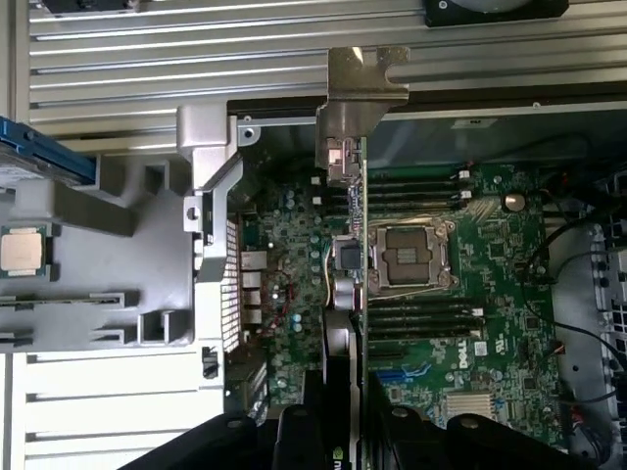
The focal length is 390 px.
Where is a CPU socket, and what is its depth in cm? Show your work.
Position in the image: (409, 254)
Edge pixels: (373, 258), (448, 252)
Span in pixels = √((448 - 373)² + (258 - 252)²) = 75 px
Real span ≈ 7.6 cm
Depth = focal length × real span / span in pixels = 390 × 7.6 / 75 = 39.5 cm
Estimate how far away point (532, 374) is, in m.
0.374
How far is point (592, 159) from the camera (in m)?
0.372
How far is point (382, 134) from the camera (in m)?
0.297
